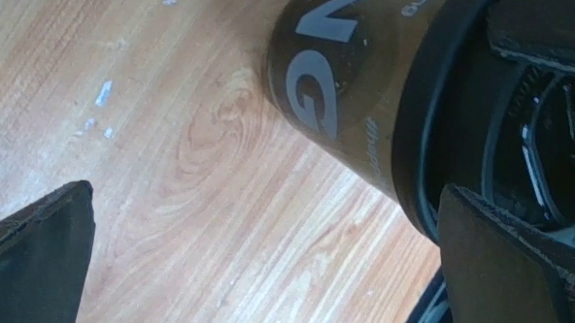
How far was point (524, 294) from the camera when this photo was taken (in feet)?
0.332

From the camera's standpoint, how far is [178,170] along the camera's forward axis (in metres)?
0.233

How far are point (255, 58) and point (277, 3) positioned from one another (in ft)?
0.073

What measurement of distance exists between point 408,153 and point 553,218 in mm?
51

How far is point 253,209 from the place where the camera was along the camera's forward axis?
0.259 m

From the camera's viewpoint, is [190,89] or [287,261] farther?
[287,261]

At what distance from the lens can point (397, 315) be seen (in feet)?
1.108

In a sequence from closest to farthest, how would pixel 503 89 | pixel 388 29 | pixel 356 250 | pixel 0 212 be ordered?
pixel 503 89
pixel 388 29
pixel 0 212
pixel 356 250

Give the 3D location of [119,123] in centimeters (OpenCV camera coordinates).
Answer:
(-5.7, -1.3, 21.4)

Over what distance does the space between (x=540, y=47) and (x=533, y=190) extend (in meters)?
0.050

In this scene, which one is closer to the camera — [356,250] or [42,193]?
[42,193]

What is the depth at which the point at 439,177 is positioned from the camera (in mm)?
161

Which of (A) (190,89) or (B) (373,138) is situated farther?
(A) (190,89)

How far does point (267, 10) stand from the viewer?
232 millimetres

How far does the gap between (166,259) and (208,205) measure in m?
0.026

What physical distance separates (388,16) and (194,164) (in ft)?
0.315

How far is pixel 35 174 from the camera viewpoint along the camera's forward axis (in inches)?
8.01

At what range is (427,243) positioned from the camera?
33.3 centimetres

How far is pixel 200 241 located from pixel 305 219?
0.051 m

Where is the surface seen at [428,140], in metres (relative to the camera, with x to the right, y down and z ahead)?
(0.035, -0.005, 0.158)

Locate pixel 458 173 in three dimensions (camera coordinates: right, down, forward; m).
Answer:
(0.042, 0.003, 0.157)

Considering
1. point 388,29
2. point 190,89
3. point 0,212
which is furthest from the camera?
point 190,89

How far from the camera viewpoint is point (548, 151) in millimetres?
175
